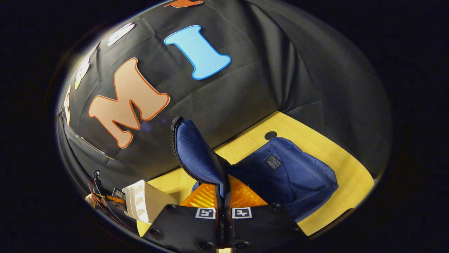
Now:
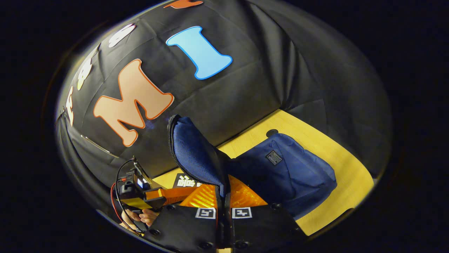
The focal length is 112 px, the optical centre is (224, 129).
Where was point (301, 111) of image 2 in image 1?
[299, 113]
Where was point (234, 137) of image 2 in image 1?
[231, 139]
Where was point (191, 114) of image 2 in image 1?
[188, 115]
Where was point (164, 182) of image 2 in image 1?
[159, 185]
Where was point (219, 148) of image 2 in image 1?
[216, 151]
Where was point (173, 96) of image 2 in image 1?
[169, 97]
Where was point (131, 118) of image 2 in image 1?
[126, 119]
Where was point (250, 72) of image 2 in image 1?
[249, 73]
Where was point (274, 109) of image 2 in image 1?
[272, 111]
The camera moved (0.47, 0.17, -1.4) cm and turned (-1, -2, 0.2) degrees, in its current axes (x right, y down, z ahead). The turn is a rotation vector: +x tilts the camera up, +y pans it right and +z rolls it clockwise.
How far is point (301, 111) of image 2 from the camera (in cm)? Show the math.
In image 1: (299, 113)
Lens distortion: too large to triangulate
Depth by eye: about 53.7 cm
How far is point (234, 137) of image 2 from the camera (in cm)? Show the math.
In image 1: (231, 139)
Lens distortion: small
Without the rotation = (231, 139) rotated by (1, 2, -0.2) degrees = (235, 137)
Disparity in x = 235 - 234 = 1 px, too small to triangulate
Depth by eye: about 56.7 cm
